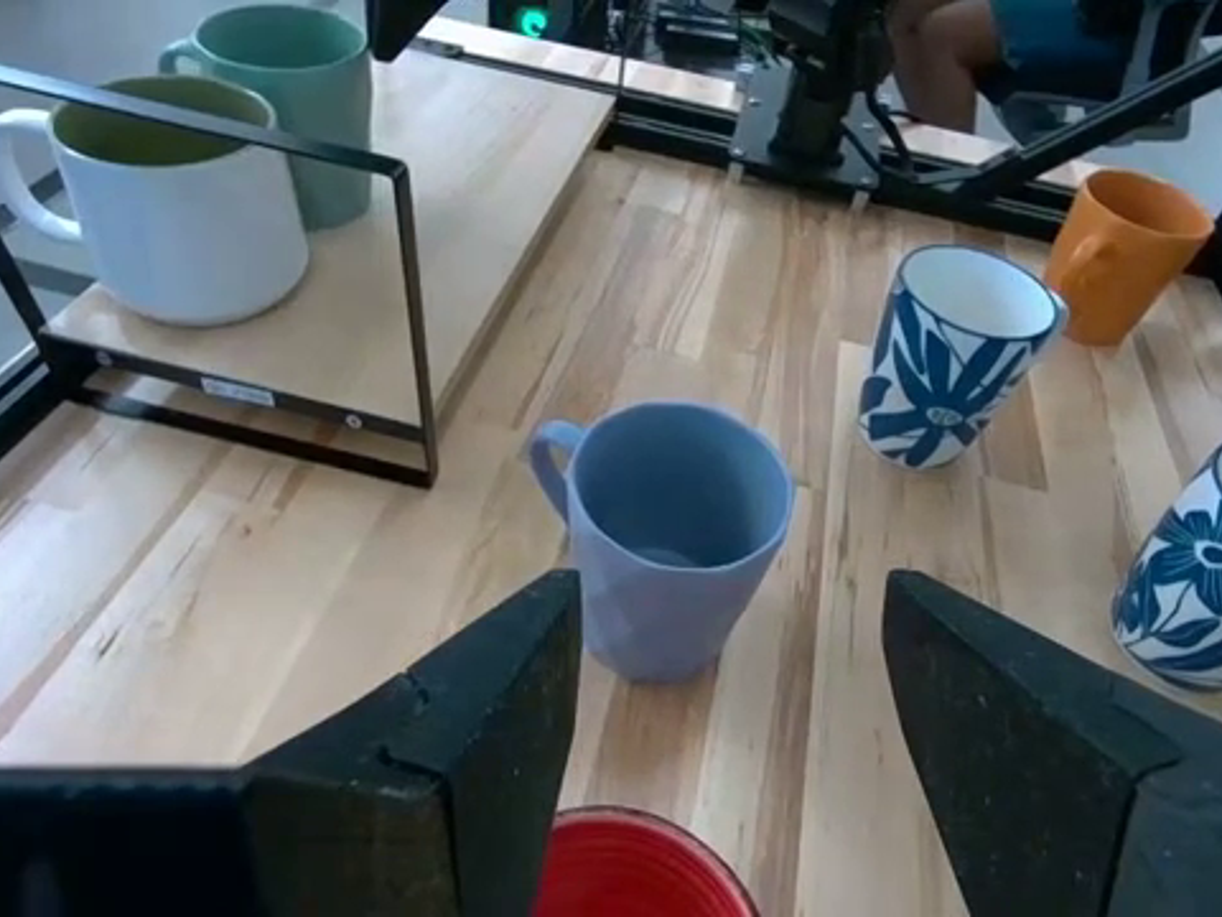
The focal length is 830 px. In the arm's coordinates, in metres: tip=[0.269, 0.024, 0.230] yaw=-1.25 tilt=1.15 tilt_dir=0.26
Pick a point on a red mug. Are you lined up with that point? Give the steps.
Red mug: pixel (632, 867)
Where the gripper would land, going straight down: below the picture
Gap right in the picture ≈ -0.002 m
Gap up in the picture ≈ 0.025 m
Picture right, in the arm's axes = (cos(yaw), sin(yaw)) = (cos(-1.25), sin(-1.25)) = (0.315, -0.949)
Picture up, in the arm's axes = (-sin(yaw), cos(yaw)) = (0.949, 0.315)
Move = gap right × picture right + gap up × picture up = -0.002 × (0.315, -0.949) + 0.025 × (0.949, 0.315) = (0.023, 0.010) m
Goal = tip + move = (0.269, 0.024) + (0.023, 0.010) = (0.292, 0.034) m
Length of the move = √(0.023² + 0.010²) = 0.025 m
Lined up (within 0.02 m)? 0.025 ≥ 0.02, so no
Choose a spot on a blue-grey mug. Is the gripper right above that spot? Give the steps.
Blue-grey mug: pixel (673, 487)
Where the gripper would land, going straight down: below the picture
Gap right in the picture ≈ 0.012 m
Gap up in the picture ≈ 0.195 m
Picture right, in the arm's axes = (cos(yaw), sin(yaw)) = (cos(-1.25), sin(-1.25)) = (0.315, -0.949)
Picture up, in the arm's axes = (-sin(yaw), cos(yaw)) = (0.949, 0.315)
Move = gap right × picture right + gap up × picture up = 0.012 × (0.315, -0.949) + 0.195 × (0.949, 0.315) = (0.189, 0.050) m
Goal = tip + move = (0.269, 0.024) + (0.189, 0.050) = (0.458, 0.074) m
Length of the move = √(0.189² + 0.050²) = 0.196 m
Lined up (within 0.02 m)? 0.196 ≥ 0.02, so no
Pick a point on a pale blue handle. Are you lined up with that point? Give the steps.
Pale blue handle: pixel (558, 434)
Where the gripper would land, going straight down: below the picture
Gap right in the picture ≈ -0.039 m
Gap up in the picture ≈ 0.195 m
Picture right, in the arm's axes = (cos(yaw), sin(yaw)) = (cos(-1.25), sin(-1.25)) = (0.315, -0.949)
Picture up, in the arm's axes = (-sin(yaw), cos(yaw)) = (0.949, 0.315)
Move = gap right × picture right + gap up × picture up = -0.039 × (0.315, -0.949) + 0.195 × (0.949, 0.315) = (0.173, 0.098) m
Goal = tip + move = (0.269, 0.024) + (0.173, 0.098) = (0.442, 0.122) m
Length of the move = √(0.173² + 0.098²) = 0.199 m
Lined up (within 0.02 m)? 0.199 ≥ 0.02, so no
